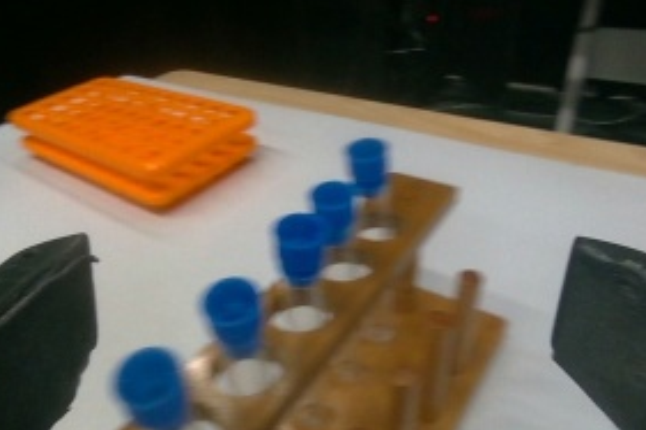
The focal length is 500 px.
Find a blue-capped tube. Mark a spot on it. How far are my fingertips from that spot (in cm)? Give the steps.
Where the fingertips would meet: pixel (311, 267), depth: about 11.2 cm
Blue-capped tube: pixel (366, 150), depth: about 18.8 cm
Ahead = object depth - fingertip depth = 18.8 - 11.2 = 7.6 cm
Right of the fingertips: about 2.7 cm
Down from the fingertips: about -3.9 cm
Total distance = sqrt(ahead^2 + right^2 + down^2) = sqrt(7.6^2 + 2.7^2 + (-3.9)^2) = 9.0 cm
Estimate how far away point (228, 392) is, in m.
0.153
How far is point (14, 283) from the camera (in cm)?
7.0
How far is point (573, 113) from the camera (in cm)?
153.8
